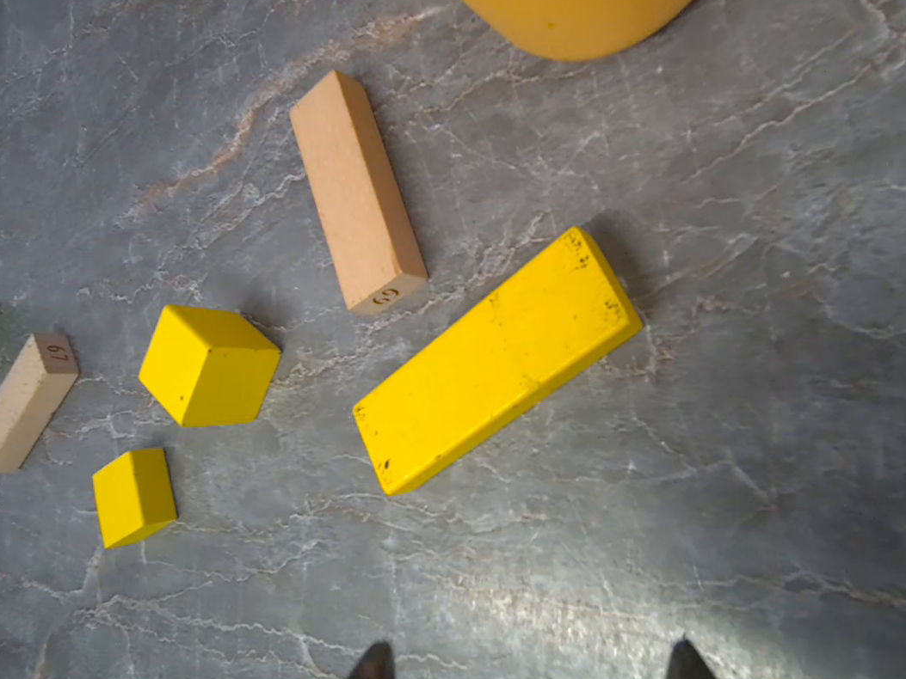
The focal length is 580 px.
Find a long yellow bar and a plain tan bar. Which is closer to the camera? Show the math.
Long yellow bar: pixel (496, 363), depth ≈ 16.1 cm
Plain tan bar: pixel (354, 195), depth ≈ 18.8 cm
Comparison: 16.1 < 18.8
Closer to the camera: long yellow bar
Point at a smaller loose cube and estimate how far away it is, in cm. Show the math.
Location: (131, 496)
Edge pixels: (125, 454), (142, 539)
Size in the image = √((142 - 125)² + (539 - 454)²) = 87 px
True size ≈ 3.3 cm
Depth = focal length · true size / size in the image = 580 · 3.3 / 87 = 22.0 cm
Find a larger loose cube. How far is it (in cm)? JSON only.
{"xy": [208, 367], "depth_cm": 19.7}
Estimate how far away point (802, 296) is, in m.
0.141
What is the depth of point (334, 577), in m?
0.203
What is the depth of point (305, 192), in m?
0.219
